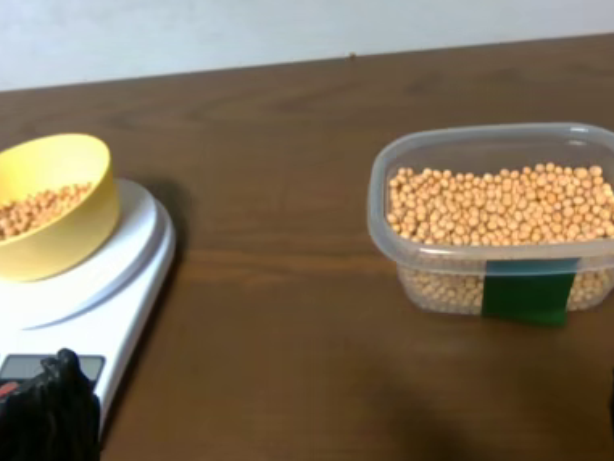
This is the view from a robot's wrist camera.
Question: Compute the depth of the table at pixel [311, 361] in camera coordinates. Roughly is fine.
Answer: approximately 32cm

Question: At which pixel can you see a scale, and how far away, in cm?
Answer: [71, 313], 34cm

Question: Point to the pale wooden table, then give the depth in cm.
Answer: I can't see the pale wooden table here.

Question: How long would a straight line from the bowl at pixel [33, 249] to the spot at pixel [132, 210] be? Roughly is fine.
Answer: approximately 8cm

